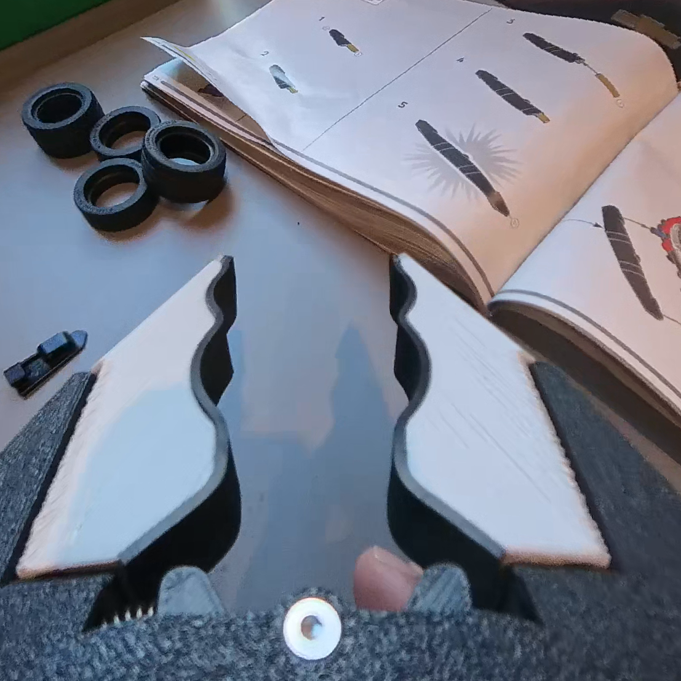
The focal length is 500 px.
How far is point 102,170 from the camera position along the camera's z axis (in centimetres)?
26.6

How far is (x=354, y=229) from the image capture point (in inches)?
10.10

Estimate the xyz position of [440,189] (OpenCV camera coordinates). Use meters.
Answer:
(0.046, -0.071, 0.227)

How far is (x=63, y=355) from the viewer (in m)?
0.229

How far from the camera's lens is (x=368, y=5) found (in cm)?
33.5

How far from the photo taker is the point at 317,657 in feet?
0.175

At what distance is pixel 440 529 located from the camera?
7.1 centimetres

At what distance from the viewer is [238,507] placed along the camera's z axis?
0.086m

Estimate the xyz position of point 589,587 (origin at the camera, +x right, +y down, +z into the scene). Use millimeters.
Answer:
(30, 29, 63)

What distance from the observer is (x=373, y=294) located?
0.795 ft

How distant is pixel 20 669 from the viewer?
0.052 m

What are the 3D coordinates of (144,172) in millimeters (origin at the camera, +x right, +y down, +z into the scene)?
(-104, -90, 252)
